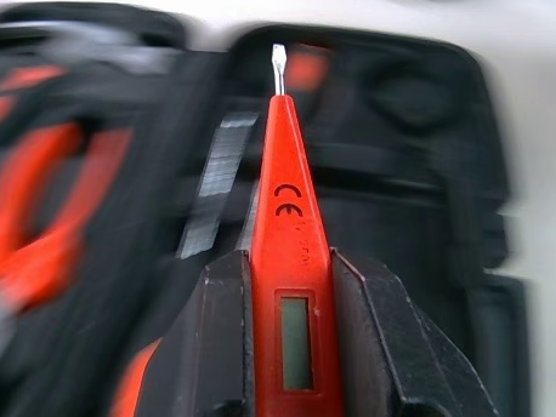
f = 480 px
[INFO] depth order the point at (499, 198) vs the point at (119, 100) - farther: The point at (119, 100).
[INFO] depth order the point at (108, 153) vs the point at (514, 300) - farther: The point at (108, 153).
[INFO] the point at (79, 213) camera distance: 0.173 m.
